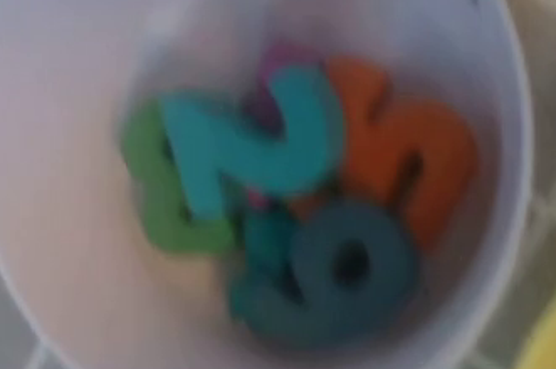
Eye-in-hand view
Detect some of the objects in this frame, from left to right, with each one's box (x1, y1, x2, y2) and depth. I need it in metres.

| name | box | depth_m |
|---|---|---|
| green number | [121, 101, 237, 255] | 0.243 |
| dark blue number six | [230, 200, 420, 349] | 0.227 |
| orange block | [326, 59, 479, 250] | 0.230 |

